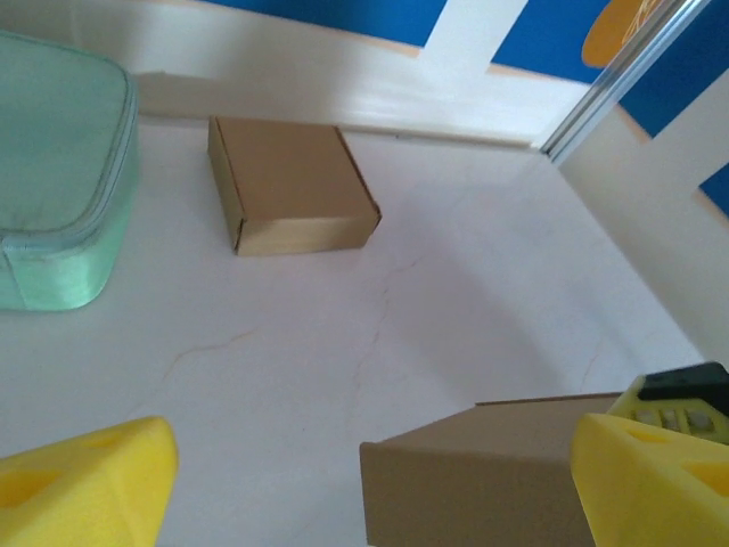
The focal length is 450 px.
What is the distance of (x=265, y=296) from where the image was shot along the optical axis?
0.44 meters

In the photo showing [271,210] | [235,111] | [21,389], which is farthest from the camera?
[235,111]

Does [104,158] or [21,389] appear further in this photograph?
[104,158]

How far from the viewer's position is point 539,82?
75.0 cm

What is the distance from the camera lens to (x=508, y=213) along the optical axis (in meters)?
0.68

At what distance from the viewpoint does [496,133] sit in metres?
0.82

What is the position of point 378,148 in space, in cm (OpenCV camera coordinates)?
(2.0, -18.2, 65.9)

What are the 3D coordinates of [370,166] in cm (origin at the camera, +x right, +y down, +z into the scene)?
(0.8, -14.7, 62.5)

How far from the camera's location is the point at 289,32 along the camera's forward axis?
52.9 cm

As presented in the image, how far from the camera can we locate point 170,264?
417 mm

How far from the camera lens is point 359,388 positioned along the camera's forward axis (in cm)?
41.5

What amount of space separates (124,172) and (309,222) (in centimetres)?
16.8

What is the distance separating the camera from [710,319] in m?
0.70

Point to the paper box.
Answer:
(467, 479)

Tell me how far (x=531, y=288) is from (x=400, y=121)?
32.9 cm

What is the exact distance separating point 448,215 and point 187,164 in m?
0.34

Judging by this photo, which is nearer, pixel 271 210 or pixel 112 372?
pixel 112 372

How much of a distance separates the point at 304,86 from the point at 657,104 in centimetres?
59.3
